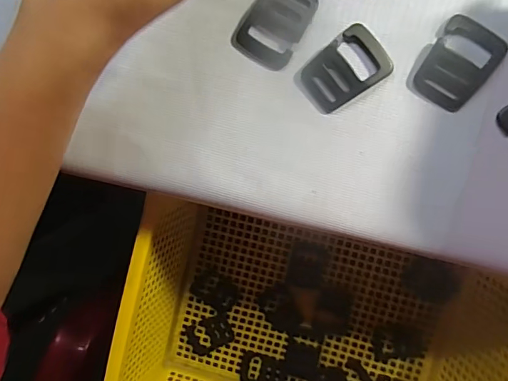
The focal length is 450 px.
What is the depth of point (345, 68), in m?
0.242
